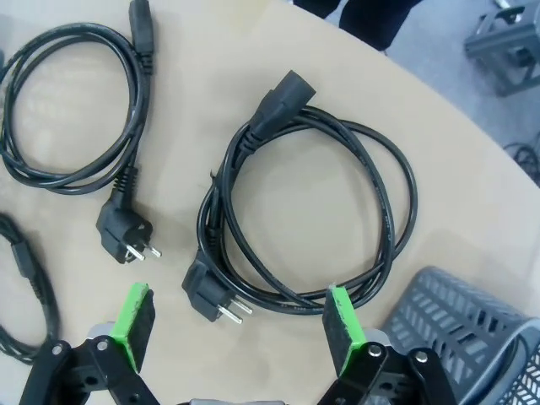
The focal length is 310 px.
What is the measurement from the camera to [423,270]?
0.787 feet

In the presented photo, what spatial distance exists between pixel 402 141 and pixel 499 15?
4.471 feet

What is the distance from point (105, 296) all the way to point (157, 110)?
0.161m

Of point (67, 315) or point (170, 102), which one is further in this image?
point (67, 315)

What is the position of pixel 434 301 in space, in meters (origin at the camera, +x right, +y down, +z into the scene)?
(0.125, 0.070, 0.202)

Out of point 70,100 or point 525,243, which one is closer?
point 70,100

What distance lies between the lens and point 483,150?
227mm

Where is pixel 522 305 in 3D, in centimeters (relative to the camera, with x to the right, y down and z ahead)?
(30.3, 11.5, 26.4)

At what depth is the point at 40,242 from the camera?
0.220 m

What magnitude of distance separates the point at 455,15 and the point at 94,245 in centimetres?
153.0

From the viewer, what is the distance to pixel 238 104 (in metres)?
0.210

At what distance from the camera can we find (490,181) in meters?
0.232

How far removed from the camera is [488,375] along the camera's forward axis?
276 mm

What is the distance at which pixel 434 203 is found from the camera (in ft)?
0.763

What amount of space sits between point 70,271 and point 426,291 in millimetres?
302

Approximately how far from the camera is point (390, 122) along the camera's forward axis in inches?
8.59

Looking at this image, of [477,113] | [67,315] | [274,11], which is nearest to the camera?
[274,11]

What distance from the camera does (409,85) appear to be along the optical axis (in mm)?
213

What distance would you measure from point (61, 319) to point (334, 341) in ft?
0.865

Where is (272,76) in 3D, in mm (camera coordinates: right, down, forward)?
(2, -96, 208)

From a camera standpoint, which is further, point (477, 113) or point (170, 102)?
point (477, 113)

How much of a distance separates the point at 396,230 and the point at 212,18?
0.221m

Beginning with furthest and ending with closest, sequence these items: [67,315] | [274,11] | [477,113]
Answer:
[477,113]
[67,315]
[274,11]
